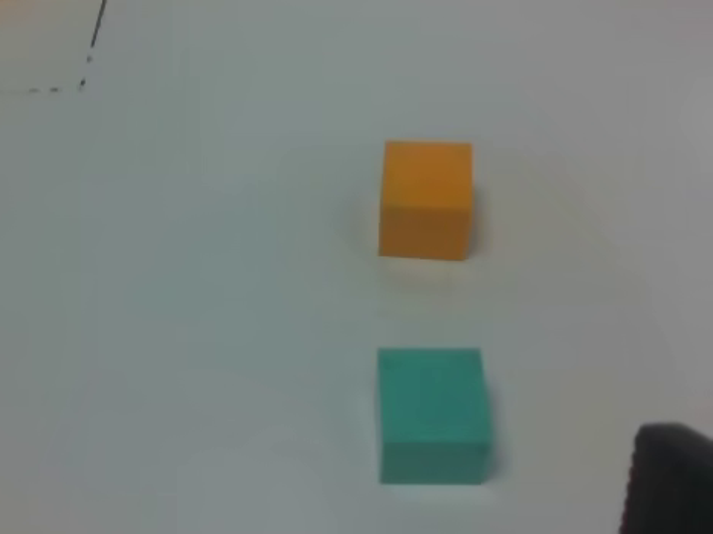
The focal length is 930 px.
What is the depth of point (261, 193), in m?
0.472
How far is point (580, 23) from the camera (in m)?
0.541
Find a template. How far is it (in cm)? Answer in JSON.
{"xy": [41, 49], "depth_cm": 55.6}
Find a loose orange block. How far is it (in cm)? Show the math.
Location: (426, 197)
Endpoints: (424, 259), (430, 140)
Size in the image = sqrt((430 - 424)^2 + (259 - 140)^2) = 119 px
True size ≈ 5.5 cm
Distance = focal length * true size / size in the image = 930 * 5.5 / 119 = 43.0 cm
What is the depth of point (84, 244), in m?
0.457
